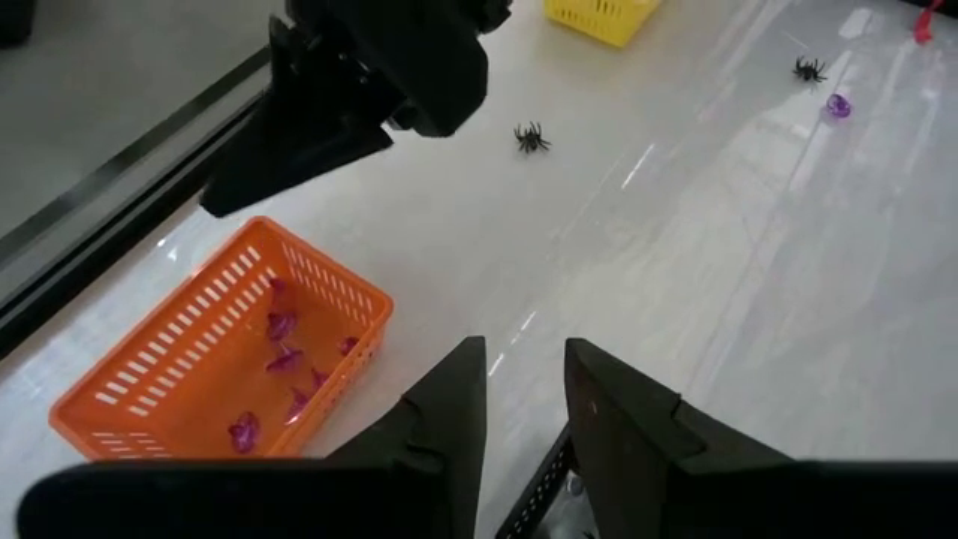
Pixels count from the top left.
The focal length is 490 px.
Would a person carrying the black spider at x=530, y=141 over to the orange basket at x=210, y=352 have to move it toward the right or the left side of the photo? left
The black spider at x=530, y=141 won't move. To reach it, does the orange basket at x=210, y=352 go up or down in the image? up
